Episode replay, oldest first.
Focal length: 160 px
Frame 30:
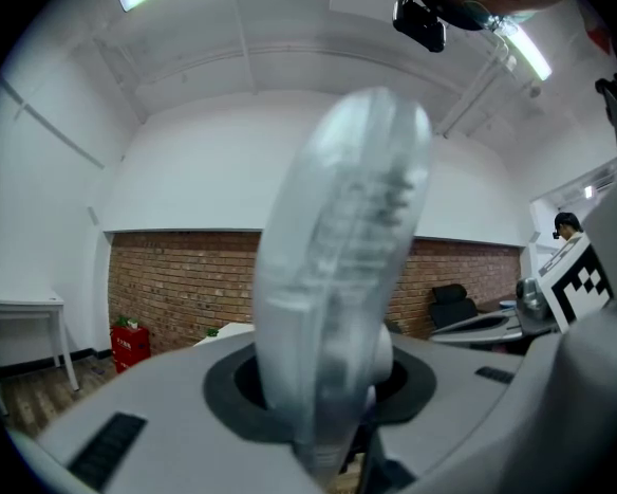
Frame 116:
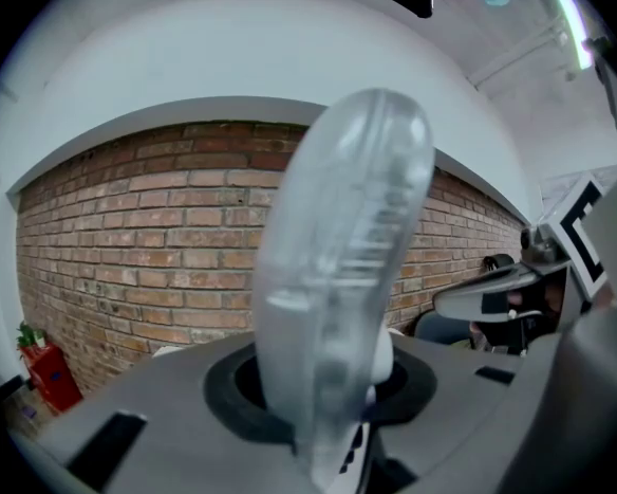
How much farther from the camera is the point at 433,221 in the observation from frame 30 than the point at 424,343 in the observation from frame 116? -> 107.1 cm
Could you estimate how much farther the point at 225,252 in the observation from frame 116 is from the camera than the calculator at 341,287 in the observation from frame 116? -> about 35.6 cm
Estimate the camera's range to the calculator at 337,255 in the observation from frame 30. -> about 5.6 cm
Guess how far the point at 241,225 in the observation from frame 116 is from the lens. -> about 42.2 cm
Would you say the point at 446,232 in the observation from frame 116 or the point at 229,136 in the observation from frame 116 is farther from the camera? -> the point at 446,232 in the observation from frame 116
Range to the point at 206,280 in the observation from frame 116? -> about 39.8 cm
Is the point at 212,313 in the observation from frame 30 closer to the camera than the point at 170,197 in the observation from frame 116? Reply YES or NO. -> NO
